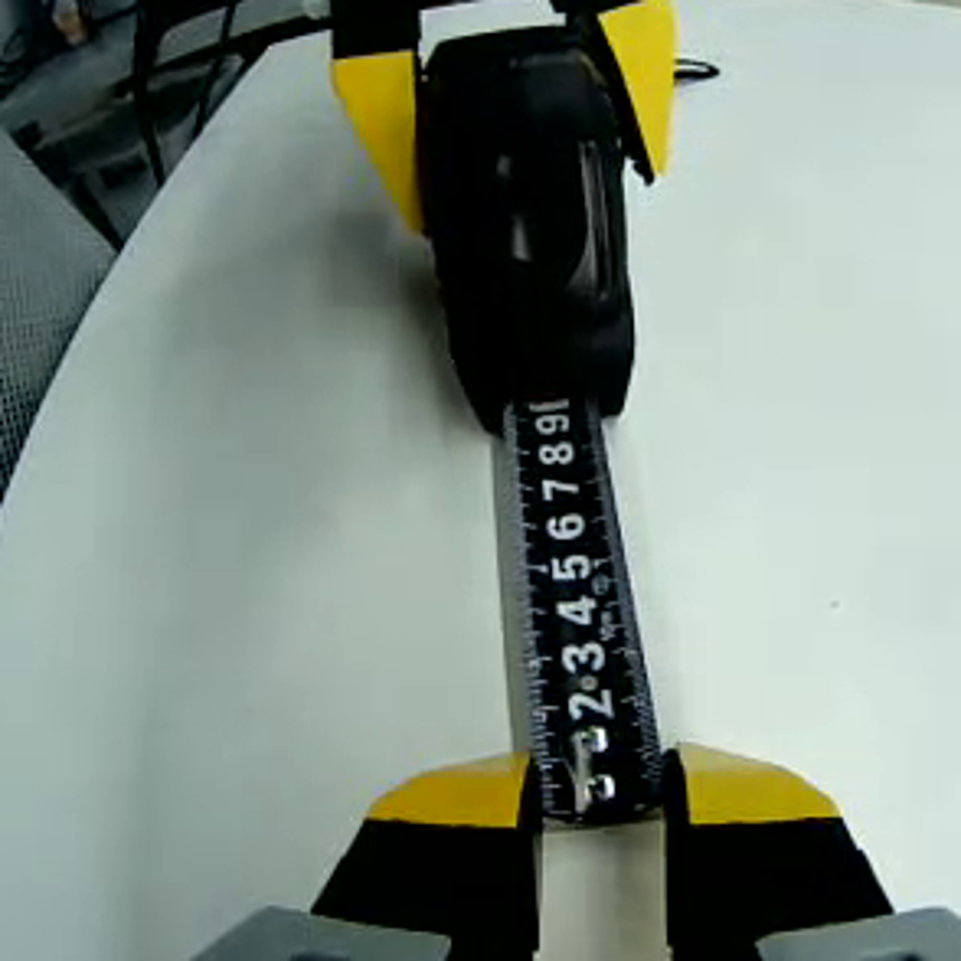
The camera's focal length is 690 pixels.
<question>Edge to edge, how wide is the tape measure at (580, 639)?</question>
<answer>0.022 metres.</answer>
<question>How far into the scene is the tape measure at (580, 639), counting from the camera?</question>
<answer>0.133 metres.</answer>
